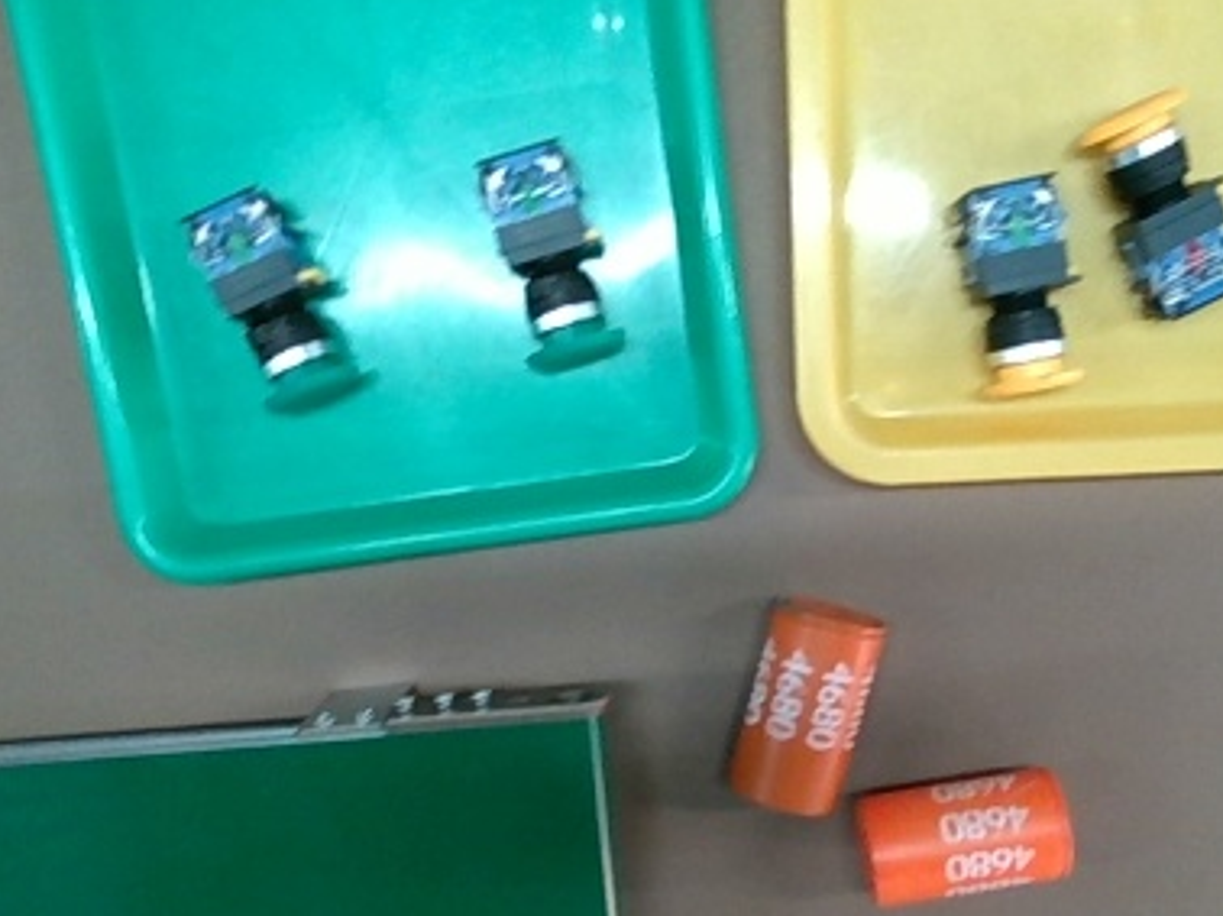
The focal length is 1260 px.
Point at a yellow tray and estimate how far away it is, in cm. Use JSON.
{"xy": [981, 8], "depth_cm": 47.3}
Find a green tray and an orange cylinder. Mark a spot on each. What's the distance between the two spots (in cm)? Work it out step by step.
Green tray: pixel (328, 37), depth ≈ 47.8 cm
Orange cylinder: pixel (823, 652), depth ≈ 49.5 cm
Gap across the image ≈ 30.4 cm
Depth gap = 49.5 - 47.8 = 1.7 cm
Distance = sqrt(gap across the image^2 + depth gap^2) = sqrt(30.4^2 + 1.7^2) = 30.4 cm
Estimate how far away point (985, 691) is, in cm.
53.3
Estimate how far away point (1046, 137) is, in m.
0.483
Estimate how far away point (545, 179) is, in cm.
46.2
